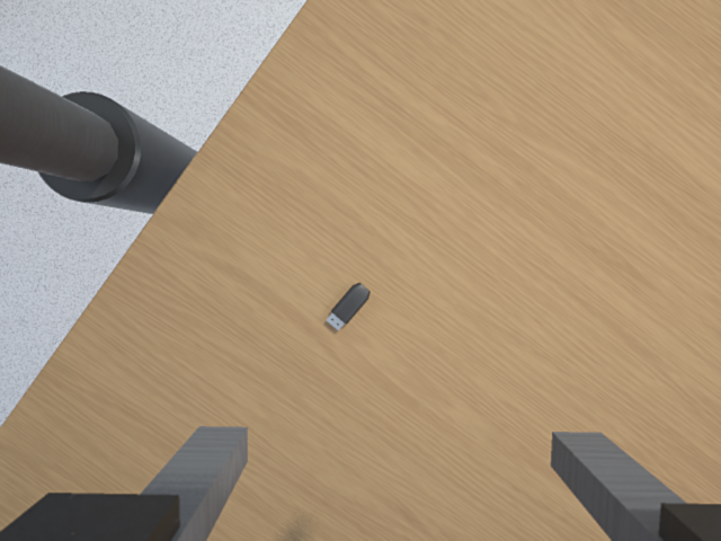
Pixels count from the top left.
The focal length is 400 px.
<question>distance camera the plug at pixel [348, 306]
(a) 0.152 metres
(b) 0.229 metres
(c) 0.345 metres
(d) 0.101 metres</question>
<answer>c</answer>
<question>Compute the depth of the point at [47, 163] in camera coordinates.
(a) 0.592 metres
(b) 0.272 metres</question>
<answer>b</answer>
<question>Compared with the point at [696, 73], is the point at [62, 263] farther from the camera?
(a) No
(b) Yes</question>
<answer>b</answer>
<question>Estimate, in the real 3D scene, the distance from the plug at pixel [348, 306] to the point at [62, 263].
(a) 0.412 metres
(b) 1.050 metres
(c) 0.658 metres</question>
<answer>b</answer>
